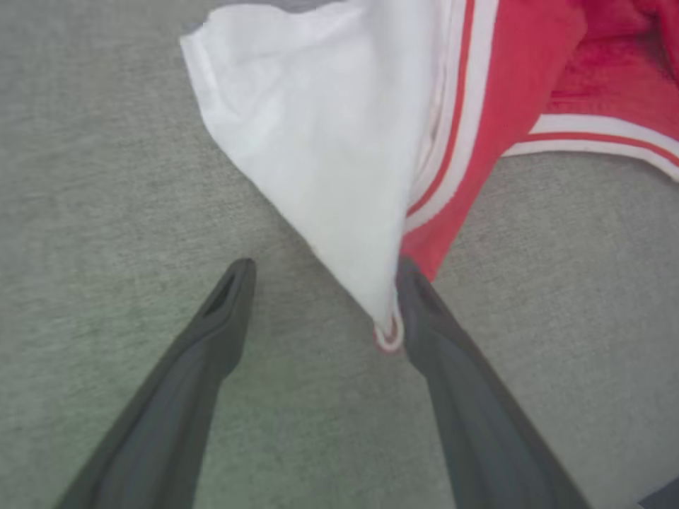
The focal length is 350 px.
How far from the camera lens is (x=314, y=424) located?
0.375ft

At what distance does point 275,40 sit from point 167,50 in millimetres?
41

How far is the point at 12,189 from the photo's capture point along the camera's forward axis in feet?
0.355

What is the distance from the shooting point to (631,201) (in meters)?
0.144

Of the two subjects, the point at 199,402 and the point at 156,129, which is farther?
the point at 156,129

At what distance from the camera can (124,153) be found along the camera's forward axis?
0.377 feet

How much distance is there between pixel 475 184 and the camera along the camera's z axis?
0.391 feet

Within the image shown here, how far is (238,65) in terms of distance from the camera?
11.9 cm

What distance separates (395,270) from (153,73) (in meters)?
0.112

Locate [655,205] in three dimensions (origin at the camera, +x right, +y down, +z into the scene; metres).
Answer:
(0.137, -0.021, 0.146)

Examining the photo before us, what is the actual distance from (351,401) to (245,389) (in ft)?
0.116

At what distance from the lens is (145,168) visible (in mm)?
115

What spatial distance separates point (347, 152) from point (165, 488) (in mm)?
92

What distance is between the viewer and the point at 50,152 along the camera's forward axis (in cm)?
11.2

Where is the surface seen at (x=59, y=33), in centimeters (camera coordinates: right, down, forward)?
(-10.5, -8.3, 12.1)

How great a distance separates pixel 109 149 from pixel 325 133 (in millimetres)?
74

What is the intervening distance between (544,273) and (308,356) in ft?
0.311

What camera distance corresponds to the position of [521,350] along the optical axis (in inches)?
5.08

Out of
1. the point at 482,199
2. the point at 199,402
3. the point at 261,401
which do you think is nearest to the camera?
the point at 199,402

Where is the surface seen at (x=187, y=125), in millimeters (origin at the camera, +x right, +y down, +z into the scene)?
(-54, -46, 119)

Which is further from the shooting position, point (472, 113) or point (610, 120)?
point (610, 120)

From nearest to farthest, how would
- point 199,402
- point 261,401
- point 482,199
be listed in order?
point 199,402
point 261,401
point 482,199
